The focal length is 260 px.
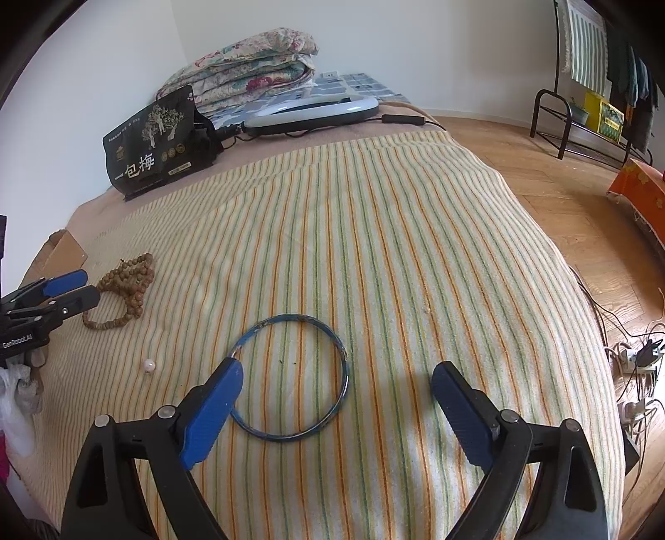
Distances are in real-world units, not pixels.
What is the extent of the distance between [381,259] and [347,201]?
0.069 m

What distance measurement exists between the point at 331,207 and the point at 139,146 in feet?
1.312

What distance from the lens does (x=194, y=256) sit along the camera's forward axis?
0.194 m

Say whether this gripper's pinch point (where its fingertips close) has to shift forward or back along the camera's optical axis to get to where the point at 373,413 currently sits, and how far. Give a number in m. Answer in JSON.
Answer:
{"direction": "back", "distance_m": 0.022}

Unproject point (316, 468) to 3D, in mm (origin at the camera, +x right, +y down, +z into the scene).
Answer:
(-8, 81, 95)

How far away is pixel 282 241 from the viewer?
0.185 meters

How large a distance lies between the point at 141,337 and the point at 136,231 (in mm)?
184

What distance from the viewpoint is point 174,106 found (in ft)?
0.877

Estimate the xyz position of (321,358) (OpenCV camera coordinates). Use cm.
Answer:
(-0.7, 3.6, 12.9)

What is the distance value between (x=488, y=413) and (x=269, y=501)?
101 millimetres

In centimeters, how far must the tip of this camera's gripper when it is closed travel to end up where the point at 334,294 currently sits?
4.0

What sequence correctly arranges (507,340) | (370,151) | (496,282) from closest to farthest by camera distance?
(507,340)
(496,282)
(370,151)

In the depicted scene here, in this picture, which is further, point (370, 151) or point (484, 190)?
point (370, 151)

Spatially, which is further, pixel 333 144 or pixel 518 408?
pixel 333 144

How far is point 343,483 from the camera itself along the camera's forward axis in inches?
3.48

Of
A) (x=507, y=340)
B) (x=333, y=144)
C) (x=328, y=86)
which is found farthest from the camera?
(x=328, y=86)

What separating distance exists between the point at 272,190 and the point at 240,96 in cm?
99.6

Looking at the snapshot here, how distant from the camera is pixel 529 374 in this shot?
10.1 cm

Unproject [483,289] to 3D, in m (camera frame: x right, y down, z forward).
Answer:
(0.091, 0.000, 0.138)

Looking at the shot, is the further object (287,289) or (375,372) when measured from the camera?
(287,289)

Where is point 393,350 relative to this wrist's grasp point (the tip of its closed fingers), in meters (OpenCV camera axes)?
(0.029, -0.005, -0.004)

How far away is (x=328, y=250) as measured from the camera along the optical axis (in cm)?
17.3

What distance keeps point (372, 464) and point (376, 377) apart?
1.68 inches

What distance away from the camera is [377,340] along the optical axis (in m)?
0.130

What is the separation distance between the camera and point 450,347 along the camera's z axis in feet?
0.394

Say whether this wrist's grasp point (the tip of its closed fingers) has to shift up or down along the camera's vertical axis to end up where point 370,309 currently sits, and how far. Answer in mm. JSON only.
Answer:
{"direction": "up", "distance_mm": 25}

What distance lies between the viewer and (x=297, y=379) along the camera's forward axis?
0.124m
